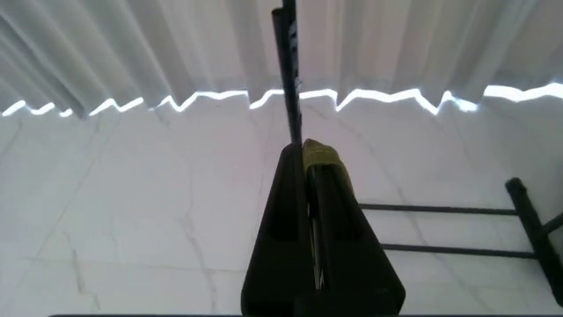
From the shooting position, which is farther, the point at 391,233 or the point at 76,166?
the point at 76,166

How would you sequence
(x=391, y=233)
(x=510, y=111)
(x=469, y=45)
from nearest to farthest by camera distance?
(x=391, y=233), (x=469, y=45), (x=510, y=111)

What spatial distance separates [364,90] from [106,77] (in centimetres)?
121.7

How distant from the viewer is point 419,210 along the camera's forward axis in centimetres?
98.8

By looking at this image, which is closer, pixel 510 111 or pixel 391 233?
pixel 391 233

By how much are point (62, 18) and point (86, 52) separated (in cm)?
14.6

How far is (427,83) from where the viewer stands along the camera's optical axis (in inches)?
49.04

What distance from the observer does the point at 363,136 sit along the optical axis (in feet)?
4.00

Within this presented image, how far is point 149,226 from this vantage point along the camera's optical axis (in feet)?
3.50

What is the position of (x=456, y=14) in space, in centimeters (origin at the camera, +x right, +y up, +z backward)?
(62.4, 52.2, -101.2)

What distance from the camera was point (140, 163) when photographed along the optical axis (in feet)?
4.10

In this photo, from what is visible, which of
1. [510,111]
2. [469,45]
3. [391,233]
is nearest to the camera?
[391,233]

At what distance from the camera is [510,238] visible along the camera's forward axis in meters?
0.90

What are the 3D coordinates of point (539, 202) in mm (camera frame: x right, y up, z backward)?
(875, -140, -964)

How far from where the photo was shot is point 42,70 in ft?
4.21

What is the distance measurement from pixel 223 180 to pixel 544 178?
1.18 m

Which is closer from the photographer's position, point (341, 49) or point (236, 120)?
point (341, 49)

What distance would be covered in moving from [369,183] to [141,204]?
89.0cm

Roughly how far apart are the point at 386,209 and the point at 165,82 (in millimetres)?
1113

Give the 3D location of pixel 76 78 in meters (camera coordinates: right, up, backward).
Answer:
(-0.972, 0.389, -1.340)

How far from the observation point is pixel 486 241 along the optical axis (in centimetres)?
90.3

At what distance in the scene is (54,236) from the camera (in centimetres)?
108.5

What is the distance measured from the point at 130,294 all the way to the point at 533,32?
171.0 centimetres
